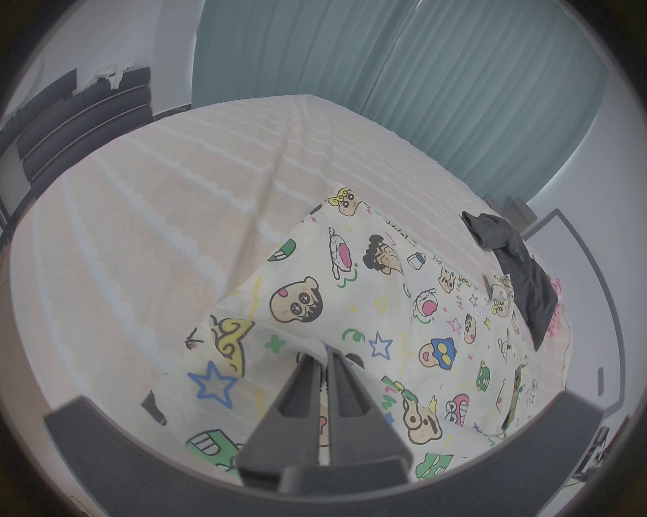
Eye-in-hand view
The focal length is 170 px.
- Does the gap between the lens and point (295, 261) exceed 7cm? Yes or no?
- Yes.
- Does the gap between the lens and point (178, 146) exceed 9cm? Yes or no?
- Yes.
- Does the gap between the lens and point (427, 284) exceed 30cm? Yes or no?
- No.
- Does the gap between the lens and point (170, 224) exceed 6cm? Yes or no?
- Yes.
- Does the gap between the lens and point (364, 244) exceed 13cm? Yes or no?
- Yes.
